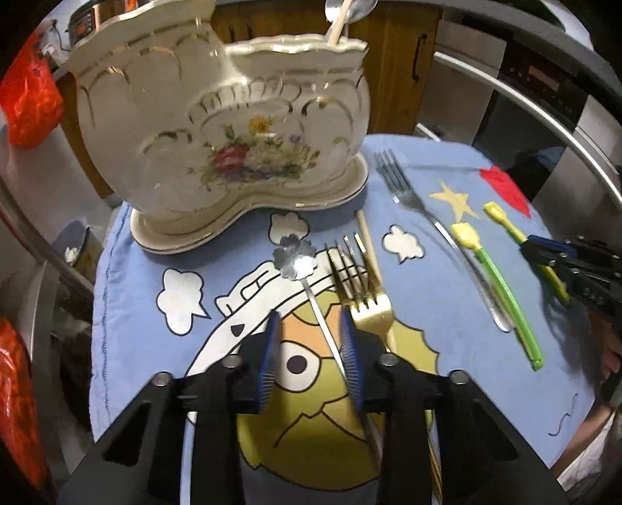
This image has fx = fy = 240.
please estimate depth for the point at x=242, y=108 9.3 centimeters
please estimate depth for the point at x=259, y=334 10.3 centimeters
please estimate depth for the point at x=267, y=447 9.1 centimeters
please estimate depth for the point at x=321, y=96 9.5 centimeters
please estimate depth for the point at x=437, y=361 11.8 centimeters
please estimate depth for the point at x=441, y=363 11.7 centimeters
